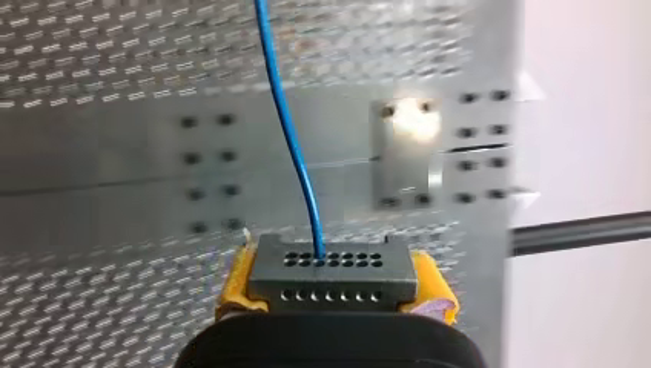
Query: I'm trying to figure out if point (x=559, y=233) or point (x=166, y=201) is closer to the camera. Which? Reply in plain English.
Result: Between point (x=559, y=233) and point (x=166, y=201), the lens is nearest to point (x=166, y=201).
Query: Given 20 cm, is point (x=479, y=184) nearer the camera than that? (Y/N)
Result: N.
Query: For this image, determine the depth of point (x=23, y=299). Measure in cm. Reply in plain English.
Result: From the viewpoint of this photo, point (x=23, y=299) is 39.3 cm away.
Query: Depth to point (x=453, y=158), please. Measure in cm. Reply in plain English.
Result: The photo places point (x=453, y=158) at a depth of 41.9 cm.
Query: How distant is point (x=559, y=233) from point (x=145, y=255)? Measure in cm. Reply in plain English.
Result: The distance of point (x=145, y=255) from point (x=559, y=233) is about 40.8 cm.
